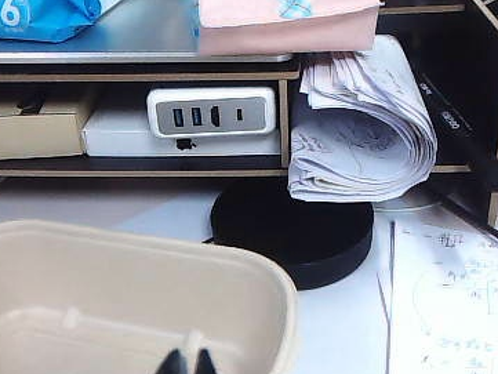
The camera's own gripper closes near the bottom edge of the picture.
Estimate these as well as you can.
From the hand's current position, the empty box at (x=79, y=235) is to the left.
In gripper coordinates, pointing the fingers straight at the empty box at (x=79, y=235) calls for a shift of 8.5 centimeters left and 14.4 centimeters down.
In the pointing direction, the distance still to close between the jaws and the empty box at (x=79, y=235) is 18.3 centimeters.
